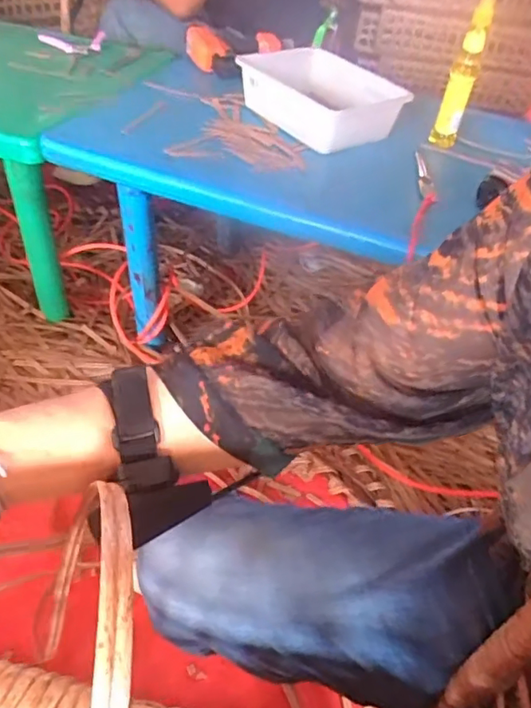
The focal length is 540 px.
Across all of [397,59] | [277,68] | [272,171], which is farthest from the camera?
[397,59]

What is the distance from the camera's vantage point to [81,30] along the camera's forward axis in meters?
1.558

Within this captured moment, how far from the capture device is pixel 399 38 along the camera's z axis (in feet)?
6.895

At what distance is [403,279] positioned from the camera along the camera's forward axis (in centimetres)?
32.0

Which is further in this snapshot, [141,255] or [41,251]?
[41,251]

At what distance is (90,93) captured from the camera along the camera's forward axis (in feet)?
3.477

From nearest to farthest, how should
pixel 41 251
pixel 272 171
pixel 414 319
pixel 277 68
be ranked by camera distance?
pixel 414 319 < pixel 272 171 < pixel 277 68 < pixel 41 251

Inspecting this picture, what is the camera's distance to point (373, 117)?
0.907 meters

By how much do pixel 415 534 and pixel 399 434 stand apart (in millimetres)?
154

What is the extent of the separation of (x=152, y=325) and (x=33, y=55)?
629 mm

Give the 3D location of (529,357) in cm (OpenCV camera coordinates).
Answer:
(13.5, 0.2, 27.7)

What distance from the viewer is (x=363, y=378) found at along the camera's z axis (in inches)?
12.65

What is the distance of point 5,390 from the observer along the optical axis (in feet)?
3.648

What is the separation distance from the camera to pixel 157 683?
0.746 meters

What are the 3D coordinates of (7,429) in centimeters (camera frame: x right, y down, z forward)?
(-14.4, 4.2, 29.7)

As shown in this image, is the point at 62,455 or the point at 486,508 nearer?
the point at 62,455

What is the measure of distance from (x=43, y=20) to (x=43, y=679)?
2294mm

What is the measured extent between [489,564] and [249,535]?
184 millimetres

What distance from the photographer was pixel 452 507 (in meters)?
0.957

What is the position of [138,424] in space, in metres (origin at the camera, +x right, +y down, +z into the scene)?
(-0.077, 0.043, 0.325)

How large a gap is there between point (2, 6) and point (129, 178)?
150.5 centimetres

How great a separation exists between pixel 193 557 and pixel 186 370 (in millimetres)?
158
